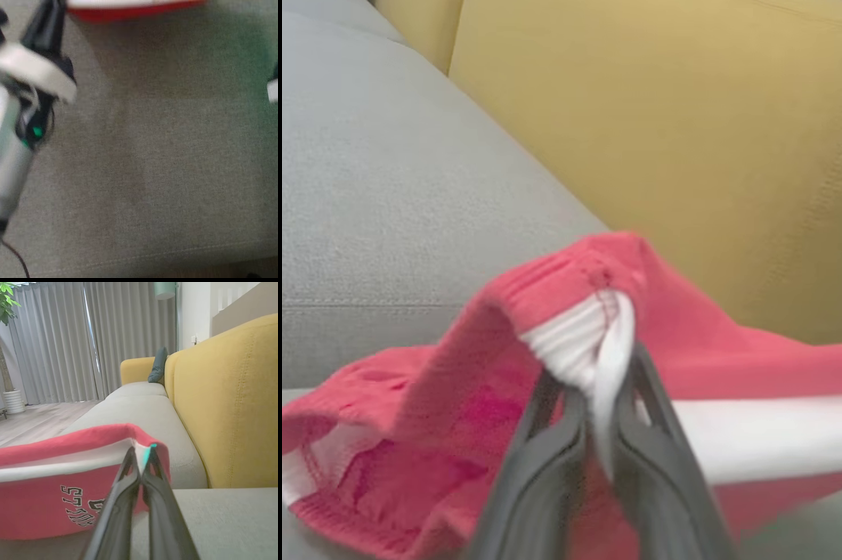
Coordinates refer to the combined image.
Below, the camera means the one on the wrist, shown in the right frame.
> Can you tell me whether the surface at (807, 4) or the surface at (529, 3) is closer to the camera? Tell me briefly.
The surface at (807, 4) is in front.
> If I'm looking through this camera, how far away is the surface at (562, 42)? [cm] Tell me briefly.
Estimated at 94.6 cm.
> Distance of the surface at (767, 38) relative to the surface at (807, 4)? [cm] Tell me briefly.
Somewhere around 5.8 cm.
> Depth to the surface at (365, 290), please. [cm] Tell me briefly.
Looks like 43.3 cm.
